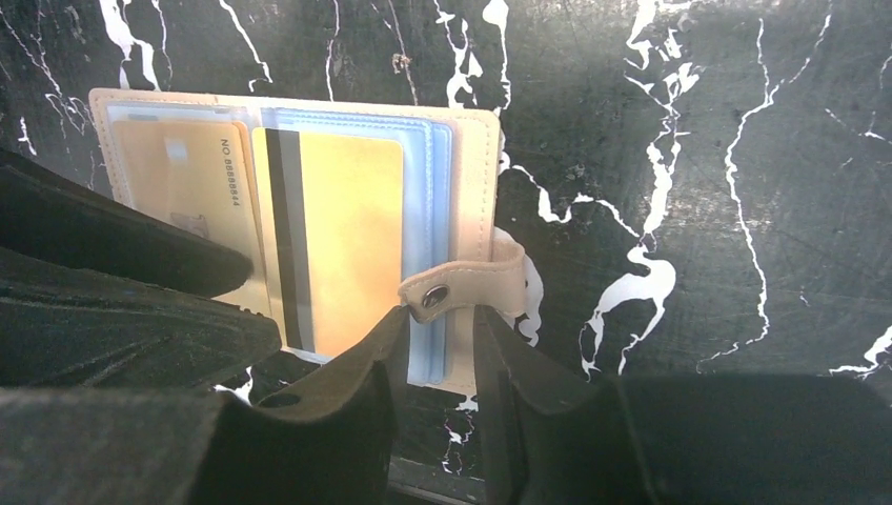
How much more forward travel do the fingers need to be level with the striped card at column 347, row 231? Roughly 2.7 cm ahead of the tips.
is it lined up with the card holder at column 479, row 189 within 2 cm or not no
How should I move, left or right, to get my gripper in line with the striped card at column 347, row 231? The striped card at column 347, row 231? left.
